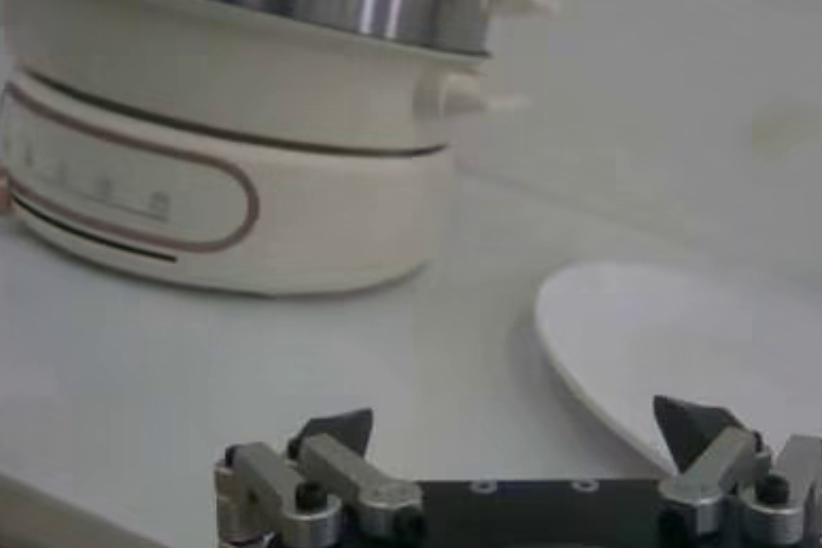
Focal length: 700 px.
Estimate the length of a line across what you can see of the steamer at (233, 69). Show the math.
Actual size ≈ 24.3 cm
Endpoints: (12, 59), (476, 82)
Size in the image = √((476 − 12)² + (82 − 59)²) = 465 px
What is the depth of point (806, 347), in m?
0.490
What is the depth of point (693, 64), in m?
0.702
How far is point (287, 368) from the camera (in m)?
0.332
